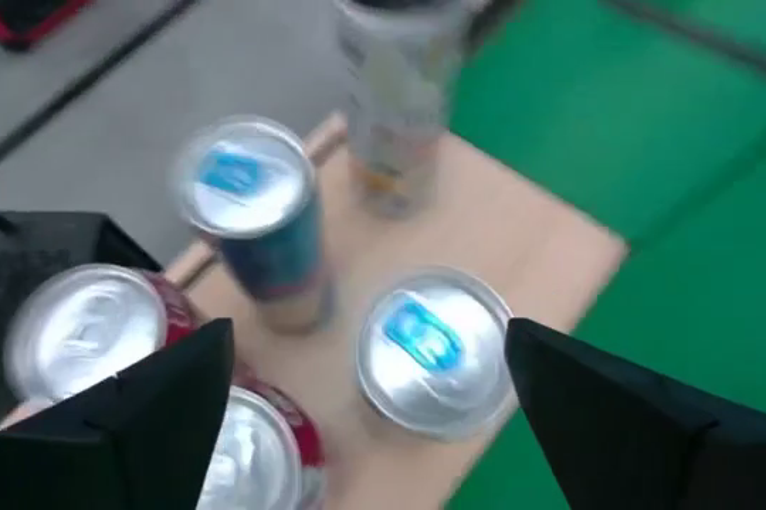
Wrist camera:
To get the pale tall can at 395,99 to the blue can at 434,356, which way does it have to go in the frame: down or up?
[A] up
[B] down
B
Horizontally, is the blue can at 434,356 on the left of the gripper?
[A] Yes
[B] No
B
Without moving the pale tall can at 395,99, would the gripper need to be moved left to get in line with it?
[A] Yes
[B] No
B
